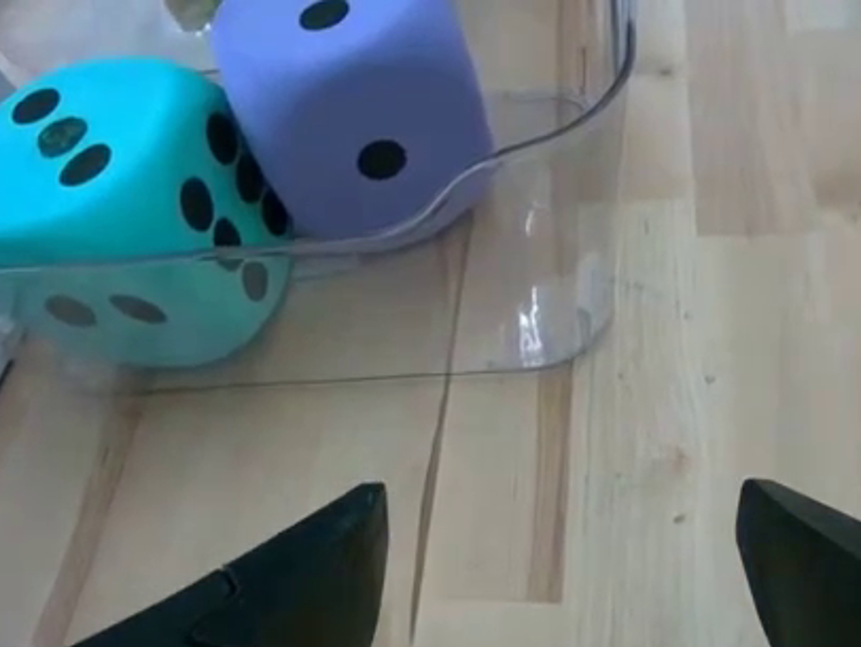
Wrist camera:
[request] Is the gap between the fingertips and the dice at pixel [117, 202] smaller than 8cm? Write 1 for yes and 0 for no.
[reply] 0
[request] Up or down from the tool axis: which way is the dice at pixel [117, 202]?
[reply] up
